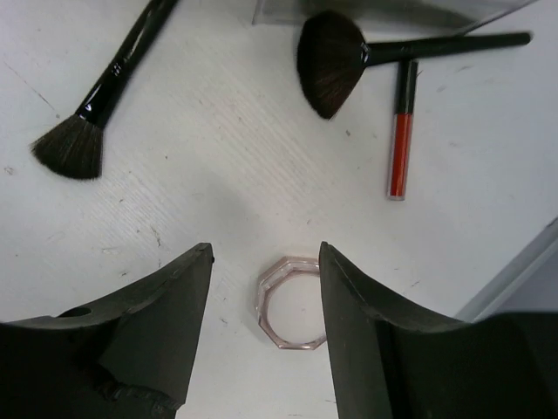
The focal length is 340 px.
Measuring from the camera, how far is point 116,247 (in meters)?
0.244

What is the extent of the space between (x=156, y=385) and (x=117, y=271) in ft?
0.601

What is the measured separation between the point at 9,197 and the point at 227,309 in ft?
0.556

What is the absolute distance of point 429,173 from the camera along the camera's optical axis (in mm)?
278

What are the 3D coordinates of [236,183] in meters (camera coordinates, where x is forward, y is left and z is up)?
(0.251, 0.031, 0.023)

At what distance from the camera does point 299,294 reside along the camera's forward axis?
24.5 cm

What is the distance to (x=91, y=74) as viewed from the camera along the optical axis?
0.728 feet

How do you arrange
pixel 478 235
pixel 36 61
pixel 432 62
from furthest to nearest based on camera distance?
pixel 478 235, pixel 432 62, pixel 36 61

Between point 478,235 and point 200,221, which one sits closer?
point 200,221

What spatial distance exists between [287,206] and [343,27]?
0.426ft

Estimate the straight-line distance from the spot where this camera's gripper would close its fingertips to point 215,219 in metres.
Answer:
0.112

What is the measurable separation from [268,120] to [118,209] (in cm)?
12.4

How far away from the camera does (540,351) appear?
0.103 feet

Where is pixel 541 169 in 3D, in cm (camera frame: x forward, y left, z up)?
(29.7, -23.1, 4.0)

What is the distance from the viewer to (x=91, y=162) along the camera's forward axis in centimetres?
22.3

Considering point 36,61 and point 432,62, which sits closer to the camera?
point 36,61

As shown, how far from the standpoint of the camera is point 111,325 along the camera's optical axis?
2.50 inches

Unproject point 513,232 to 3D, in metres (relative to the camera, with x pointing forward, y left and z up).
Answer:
(0.304, -0.211, -0.016)

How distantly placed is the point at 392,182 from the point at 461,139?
0.072 metres

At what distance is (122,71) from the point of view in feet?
0.710

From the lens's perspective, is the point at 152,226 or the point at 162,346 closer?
the point at 162,346

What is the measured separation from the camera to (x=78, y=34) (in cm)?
21.6

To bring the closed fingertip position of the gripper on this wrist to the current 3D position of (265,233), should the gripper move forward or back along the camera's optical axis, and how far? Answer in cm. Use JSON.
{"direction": "forward", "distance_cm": 11.3}

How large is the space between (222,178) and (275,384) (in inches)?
6.99

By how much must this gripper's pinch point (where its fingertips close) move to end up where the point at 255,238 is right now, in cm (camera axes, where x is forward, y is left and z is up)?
(11.2, 1.2, -0.2)

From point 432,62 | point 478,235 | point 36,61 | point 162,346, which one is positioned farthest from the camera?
point 478,235

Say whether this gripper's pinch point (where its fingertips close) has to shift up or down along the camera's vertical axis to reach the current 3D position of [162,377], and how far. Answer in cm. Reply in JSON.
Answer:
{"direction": "down", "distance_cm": 2.6}
